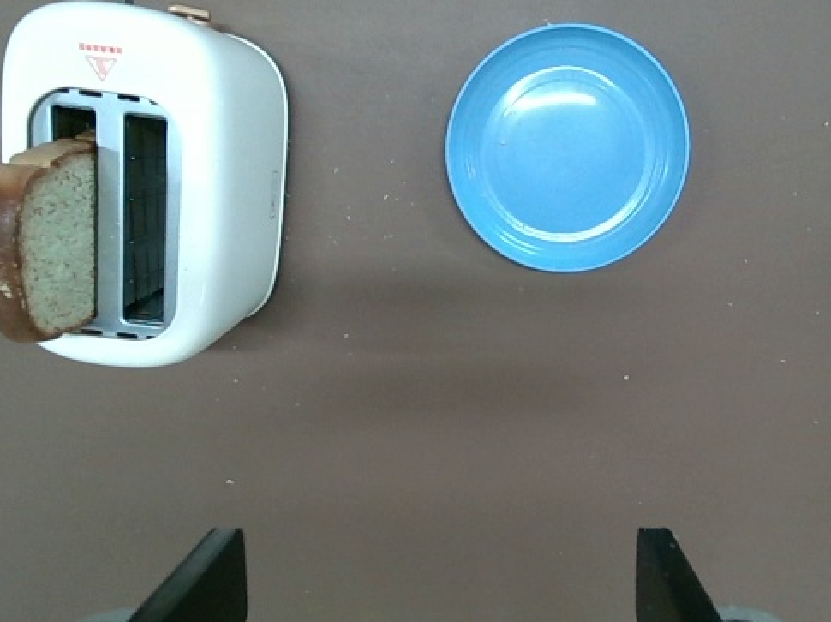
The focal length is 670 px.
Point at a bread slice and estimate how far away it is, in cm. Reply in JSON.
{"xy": [36, 203], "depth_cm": 34.2}
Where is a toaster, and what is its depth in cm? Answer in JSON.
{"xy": [180, 100], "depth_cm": 38.6}
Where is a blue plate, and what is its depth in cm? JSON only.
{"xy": [569, 125], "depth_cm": 55.0}
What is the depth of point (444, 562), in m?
0.646
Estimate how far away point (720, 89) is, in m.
0.556
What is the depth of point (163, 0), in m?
0.519
